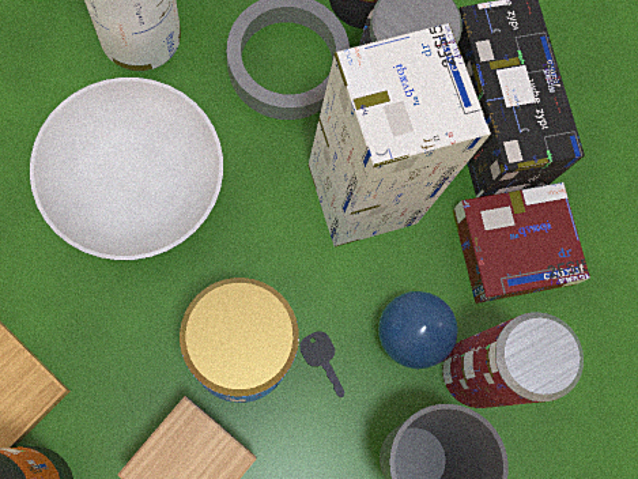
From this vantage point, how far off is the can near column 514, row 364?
18.0 in.
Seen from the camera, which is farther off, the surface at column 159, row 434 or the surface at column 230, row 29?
The surface at column 230, row 29.
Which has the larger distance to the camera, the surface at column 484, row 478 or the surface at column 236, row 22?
The surface at column 236, row 22.
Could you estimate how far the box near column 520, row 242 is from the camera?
23.1 in.
